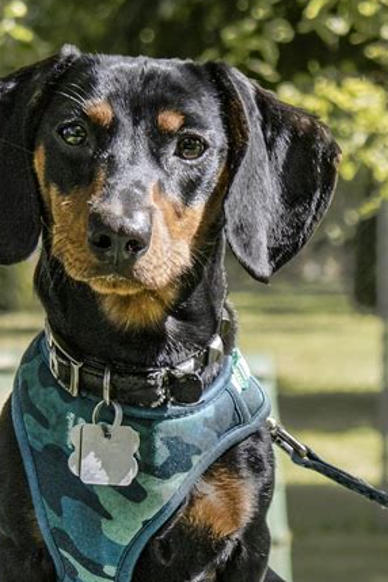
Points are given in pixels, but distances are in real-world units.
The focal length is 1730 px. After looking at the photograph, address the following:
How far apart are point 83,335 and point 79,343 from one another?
0.05ft

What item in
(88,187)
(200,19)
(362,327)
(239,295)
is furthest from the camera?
(239,295)

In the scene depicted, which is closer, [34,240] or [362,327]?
[34,240]

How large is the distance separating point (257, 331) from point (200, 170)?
2611 cm

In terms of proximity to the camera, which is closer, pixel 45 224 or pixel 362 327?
pixel 45 224

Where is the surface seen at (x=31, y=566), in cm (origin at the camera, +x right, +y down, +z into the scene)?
(-27, 46, 287)

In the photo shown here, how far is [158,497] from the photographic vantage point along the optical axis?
2.82 meters

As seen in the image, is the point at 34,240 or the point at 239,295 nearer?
the point at 34,240

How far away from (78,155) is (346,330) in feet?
87.9

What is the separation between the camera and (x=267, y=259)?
9.88 ft

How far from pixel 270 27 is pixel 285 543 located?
3605mm

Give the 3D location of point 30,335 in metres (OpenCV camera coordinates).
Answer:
(-2.16, 0.59, 22.82)

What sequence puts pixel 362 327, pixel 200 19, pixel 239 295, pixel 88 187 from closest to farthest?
pixel 88 187 → pixel 200 19 → pixel 362 327 → pixel 239 295

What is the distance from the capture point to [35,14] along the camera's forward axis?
14.3 m

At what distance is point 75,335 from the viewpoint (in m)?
2.95

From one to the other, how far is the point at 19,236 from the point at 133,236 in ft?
1.11

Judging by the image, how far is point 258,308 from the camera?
119ft

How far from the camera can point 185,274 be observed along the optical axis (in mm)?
2970

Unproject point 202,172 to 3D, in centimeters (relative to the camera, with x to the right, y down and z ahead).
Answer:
(1, -20, 293)

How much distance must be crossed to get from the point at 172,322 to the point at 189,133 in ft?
1.08

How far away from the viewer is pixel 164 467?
112 inches

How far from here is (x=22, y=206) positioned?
9.78 feet

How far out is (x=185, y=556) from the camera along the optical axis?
288 centimetres
